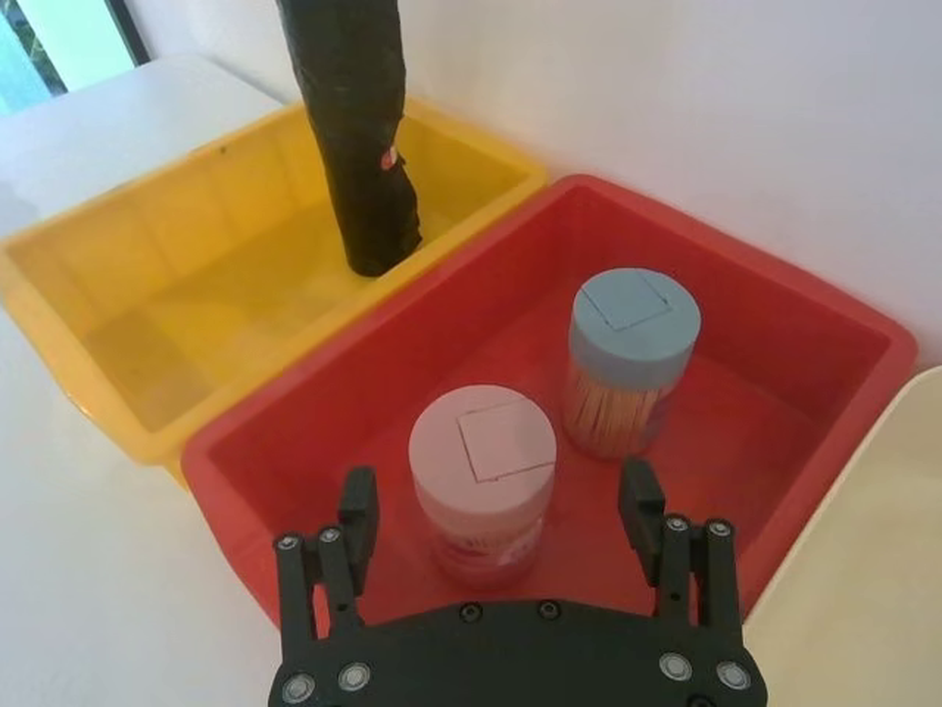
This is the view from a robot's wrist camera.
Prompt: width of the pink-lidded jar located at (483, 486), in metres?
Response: around 0.045 metres

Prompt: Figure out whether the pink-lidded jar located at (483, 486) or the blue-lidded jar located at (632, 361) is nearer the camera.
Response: the pink-lidded jar

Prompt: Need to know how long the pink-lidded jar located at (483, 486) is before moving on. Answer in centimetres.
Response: around 6.9 centimetres

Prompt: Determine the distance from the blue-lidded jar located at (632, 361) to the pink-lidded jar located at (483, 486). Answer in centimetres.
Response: around 7.5 centimetres

